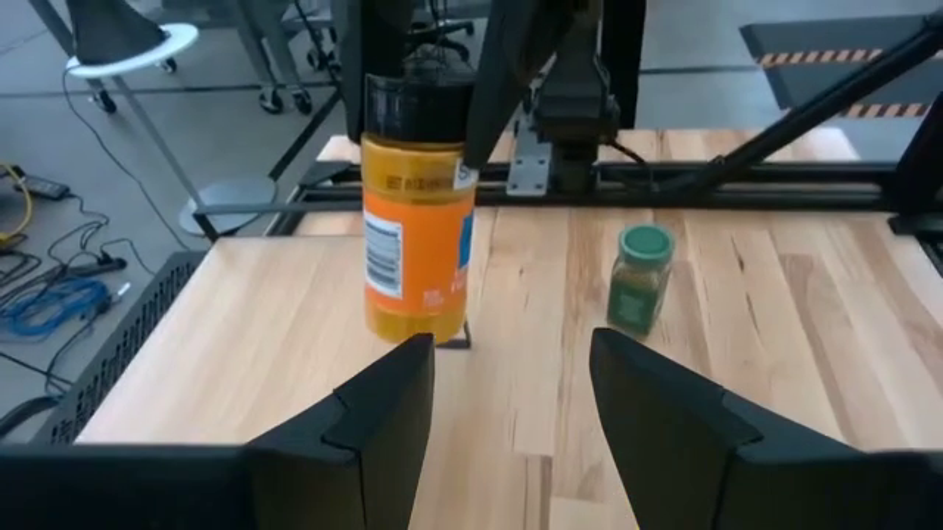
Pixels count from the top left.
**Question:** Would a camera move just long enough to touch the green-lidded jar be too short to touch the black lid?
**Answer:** no

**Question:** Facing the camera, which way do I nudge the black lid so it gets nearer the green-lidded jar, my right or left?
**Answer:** left

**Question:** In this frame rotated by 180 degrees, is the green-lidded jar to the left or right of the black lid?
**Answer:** left

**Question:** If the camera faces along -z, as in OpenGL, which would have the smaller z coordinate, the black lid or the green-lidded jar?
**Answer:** the green-lidded jar

